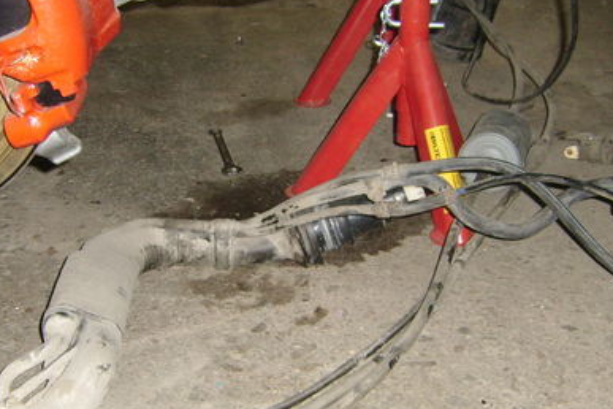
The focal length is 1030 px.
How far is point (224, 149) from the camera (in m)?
1.539
